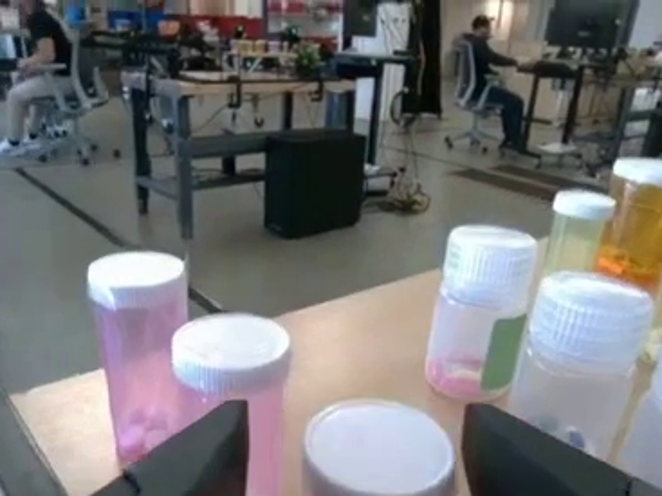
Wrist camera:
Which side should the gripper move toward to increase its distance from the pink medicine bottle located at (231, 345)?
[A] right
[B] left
[A]

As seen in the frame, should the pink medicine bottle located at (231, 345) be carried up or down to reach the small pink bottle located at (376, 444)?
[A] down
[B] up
[A]

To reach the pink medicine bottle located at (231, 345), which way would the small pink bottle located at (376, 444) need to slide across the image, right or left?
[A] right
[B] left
[B]

